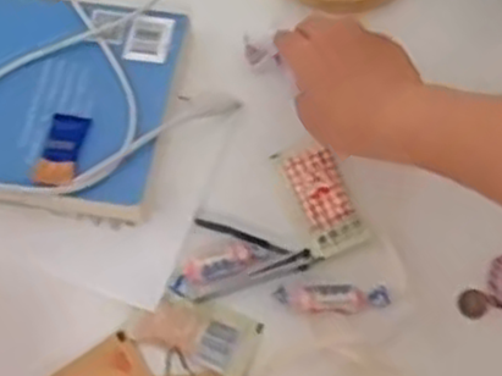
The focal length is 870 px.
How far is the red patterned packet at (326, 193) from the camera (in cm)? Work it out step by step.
Edge pixels: (294, 147), (344, 251)
True size ≈ 7.6 cm
Size in pixels = √((344 − 294)² + (251 − 147)²) = 115 px
Distance = focal length × true size / size in pixels = 870 × 7.6 / 115 = 57.5 cm
